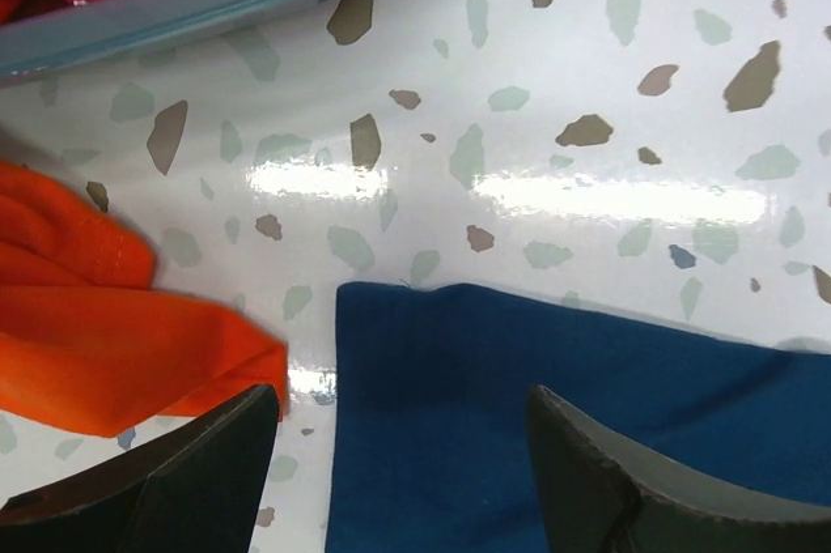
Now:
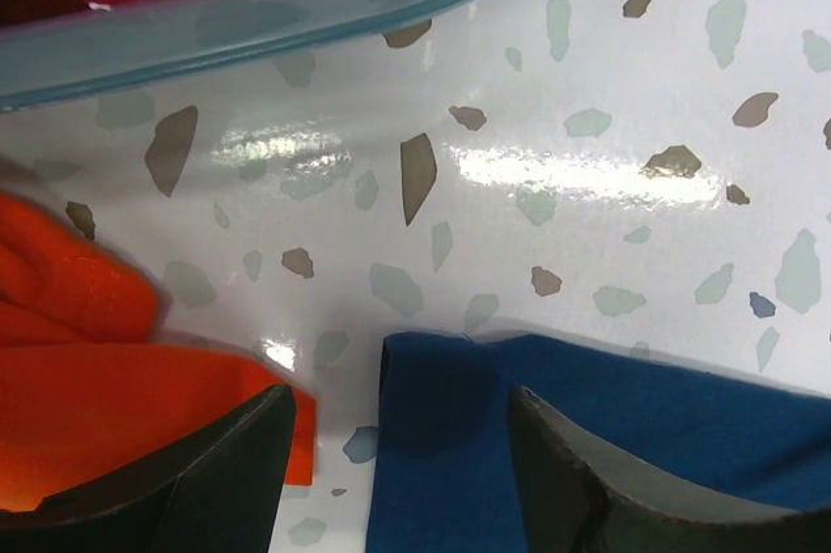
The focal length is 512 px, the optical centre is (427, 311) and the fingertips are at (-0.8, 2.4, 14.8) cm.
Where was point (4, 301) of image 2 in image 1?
[33, 253]
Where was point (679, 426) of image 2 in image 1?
[611, 369]
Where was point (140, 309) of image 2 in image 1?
[141, 267]
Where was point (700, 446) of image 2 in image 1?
[633, 388]
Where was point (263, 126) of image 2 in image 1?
[239, 114]
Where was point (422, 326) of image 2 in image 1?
[375, 280]
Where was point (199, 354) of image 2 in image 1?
[184, 300]
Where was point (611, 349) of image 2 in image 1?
[544, 298]
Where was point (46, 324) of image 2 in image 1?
[65, 274]
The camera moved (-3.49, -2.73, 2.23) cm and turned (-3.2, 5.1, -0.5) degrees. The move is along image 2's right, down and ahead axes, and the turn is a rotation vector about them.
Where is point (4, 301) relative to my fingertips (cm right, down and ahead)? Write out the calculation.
In image 1: (33, 253)
Lens distortion: small
With the camera's turn undone = (33, 253) rotated by (3.2, -5.1, 0.5) degrees = (-48, 214)
Disparity in y = 214 - 301 = -87 px
Pixels from centre = 214 - 311 = -97 px
Depth = (focal length * move down - pixels from centre * move ahead) / disparity = (512 * (-2.73) - (-97) * 2.23) / (-87) = (-1397.76 - (-216.31)) / (-87) = -1181.45 / (-87) = 13.6 cm
Right of the camera ~ -11.4 cm
Down from the camera ~ -0.3 cm
From the fingertips = (right, down, depth) - fingertips = (-11.4, -0.3, 13.6) - (-0.8, 2.4, 14.8) = (-10.6, -2.7, -1.2) cm
Would the fingertips close on that exact spot? no
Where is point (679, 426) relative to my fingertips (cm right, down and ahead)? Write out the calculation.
In image 1: (611, 369)
Lens distortion: small
With the camera's turn undone = (611, 369) rotated by (3.2, -5.1, 0.5) degrees = (560, 340)
Disparity in x = 560 - 679 = -119 px
Pixels from centre = 560 - 427 = 133 px
Depth = (focal length * move right - pixels from centre * move ahead) / disparity = (512 * (-3.49) - 133 * 2.23) / (-119) = (-1786.88 - 296.59) / (-119) = -2083.47 / (-119) = 17.5 cm
Right of the camera = (x - centre x) * depth / focal length = (679 - 427) * 17.5 / 512 = 8.6 cm
Down from the camera = (y - centre y) * depth / focal length = (426 - 311) * 17.5 / 512 = 3.9 cm
From the fingertips = (right, down, depth) - fingertips = (8.6, 3.9, 17.5) - (-0.8, 2.4, 14.8) = (9.4, 1.5, 2.7) cm
Would the fingertips close on that exact spot? no
